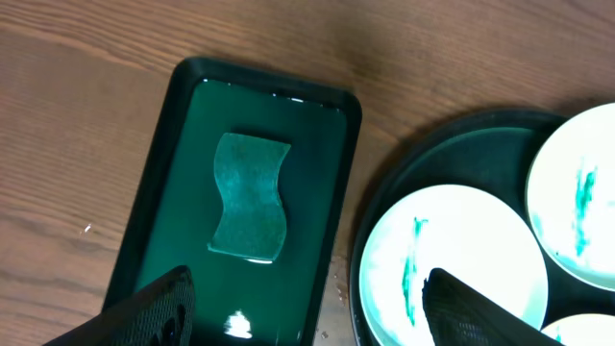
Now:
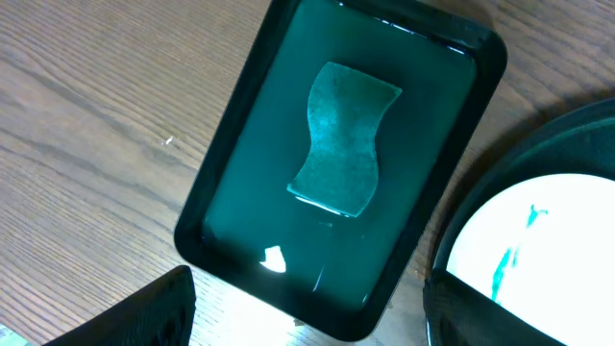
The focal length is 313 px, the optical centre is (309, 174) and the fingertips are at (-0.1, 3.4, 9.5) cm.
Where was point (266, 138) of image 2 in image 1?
[183, 207]
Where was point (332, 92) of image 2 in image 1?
[232, 157]
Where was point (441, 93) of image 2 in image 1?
[324, 142]
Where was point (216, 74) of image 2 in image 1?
[127, 159]
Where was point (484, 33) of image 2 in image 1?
[340, 91]
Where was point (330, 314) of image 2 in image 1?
out of view
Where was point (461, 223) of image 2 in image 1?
[362, 245]
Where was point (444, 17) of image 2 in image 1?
[308, 85]
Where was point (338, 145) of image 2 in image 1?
[245, 201]
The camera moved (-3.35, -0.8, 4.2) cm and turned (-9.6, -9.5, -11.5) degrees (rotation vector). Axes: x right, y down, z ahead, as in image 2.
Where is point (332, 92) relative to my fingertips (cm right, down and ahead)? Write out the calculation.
Match in image 1: (232, 157)
Lens distortion: small
Without the rotation = (232, 157) rotated by (9.6, 9.5, 11.5) degrees = (294, 95)
Shift in x = 294 − 332 = -38 px
Pixels from centre = 294 − 309 = -15 px
Depth = (focal length × move right − pixels from centre × move ahead) / shift = (313 × (-3.35) − (-15) × 4.2) / (-38) = (-1048.55 − (-63)) / (-38) = -985.55 / (-38) = 25.9 cm
Right of the camera = (x − centre x) × depth / focal length = (332 − 309) × 25.9 / 313 = 1.9 cm
Down from the camera = (y − centre y) × depth / focal length = (92 − 174) × 25.9 / 313 = -6.8 cm
Offset = (right, down, depth) − fingertips = (1.9, -6.8, 25.9) − (-0.1, 3.4, 9.5) = (2.0, -10.2, 16.4) cm
Would closing now pinch that exact spot? no
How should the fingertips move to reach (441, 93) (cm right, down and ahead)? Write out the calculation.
Match in image 1: (324, 142)
Lens distortion: small
Without the rotation = (324, 142) rotated by (9.6, 9.5, 11.5) degrees = (390, 96)
Shift in x = 390 − 441 = -51 px
Pixels from centre = 390 − 309 = 81 px
Depth = (focal length × move right − pixels from centre × move ahead) / shift = (313 × (-3.35) − 81 × 4.2) / (-51) = (-1048.55 − 340.2) / (-51) = -1388.75 / (-51) = 27.2 cm
Right of the camera = (x − centre x) × depth / focal length = (441 − 309) × 27.2 / 313 = 11.5 cm
Down from the camera = (y − centre y) × depth / focal length = (93 − 174) × 27.2 / 313 = -7.0 cm
Offset = (right, down, depth) − fingertips = (11.5, -7.0, 27.2) − (-0.1, 3.4, 9.5) = (11.6, -10.4, 17.7) cm
Would closing now pinch that exact spot? no
